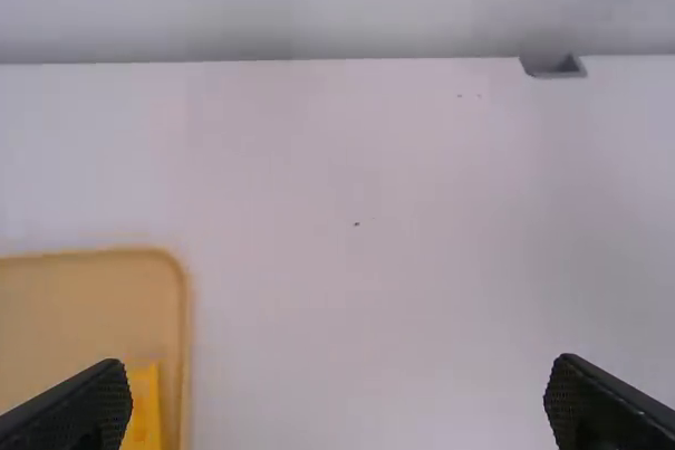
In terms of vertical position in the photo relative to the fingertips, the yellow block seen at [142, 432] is further down.
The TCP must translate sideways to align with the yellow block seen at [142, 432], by 10.3cm to the left.
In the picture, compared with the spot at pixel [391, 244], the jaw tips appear lower.
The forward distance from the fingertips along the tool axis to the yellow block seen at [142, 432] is 8.4cm.
